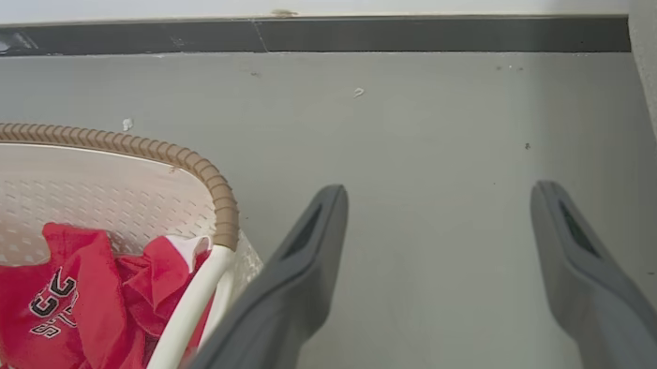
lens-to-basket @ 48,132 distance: 29.2 centimeters
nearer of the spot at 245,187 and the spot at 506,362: The spot at 506,362
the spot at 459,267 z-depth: 35.0 centimeters
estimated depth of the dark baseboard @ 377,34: 46.2 centimeters
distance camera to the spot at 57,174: 32.1 centimeters
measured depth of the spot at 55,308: 36.8 centimeters
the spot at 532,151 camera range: 38.7 centimeters
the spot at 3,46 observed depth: 60.1 centimeters
